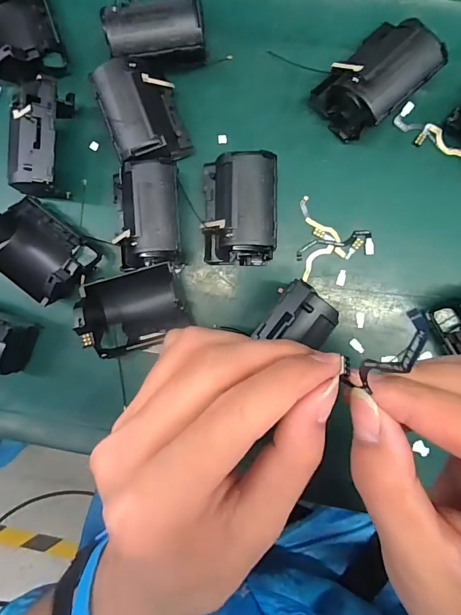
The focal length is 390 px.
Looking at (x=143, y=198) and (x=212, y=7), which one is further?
(x=212, y=7)

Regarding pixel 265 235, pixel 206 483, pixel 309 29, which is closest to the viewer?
pixel 206 483

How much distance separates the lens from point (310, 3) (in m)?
0.27

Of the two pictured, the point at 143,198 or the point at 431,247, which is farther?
the point at 431,247

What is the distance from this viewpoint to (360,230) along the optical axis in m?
0.28

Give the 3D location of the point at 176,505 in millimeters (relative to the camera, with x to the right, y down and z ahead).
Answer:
(-17, 62, 128)

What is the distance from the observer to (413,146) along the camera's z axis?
27.8cm

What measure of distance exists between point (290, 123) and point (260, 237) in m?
0.10

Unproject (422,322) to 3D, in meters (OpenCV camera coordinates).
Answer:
(0.134, 0.010, 0.282)

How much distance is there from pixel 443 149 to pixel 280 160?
0.377ft

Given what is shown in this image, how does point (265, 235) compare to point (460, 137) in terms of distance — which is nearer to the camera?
point (265, 235)

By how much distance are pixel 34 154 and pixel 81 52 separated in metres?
0.10

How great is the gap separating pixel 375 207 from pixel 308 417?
19.2 centimetres

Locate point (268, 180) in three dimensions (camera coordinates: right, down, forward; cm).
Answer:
(2.4, -8.1, 24.7)

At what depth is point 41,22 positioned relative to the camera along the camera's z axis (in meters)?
0.27

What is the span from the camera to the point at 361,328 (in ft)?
0.93

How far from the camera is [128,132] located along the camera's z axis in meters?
0.25

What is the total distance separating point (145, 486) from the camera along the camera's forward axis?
0.13 metres

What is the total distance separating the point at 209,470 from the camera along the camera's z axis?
12.9 cm

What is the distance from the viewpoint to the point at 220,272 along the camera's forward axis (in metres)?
0.29

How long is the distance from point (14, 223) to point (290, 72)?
0.753 ft

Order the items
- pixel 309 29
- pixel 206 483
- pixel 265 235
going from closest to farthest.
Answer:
pixel 206 483 < pixel 265 235 < pixel 309 29

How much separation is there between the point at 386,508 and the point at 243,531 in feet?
0.17
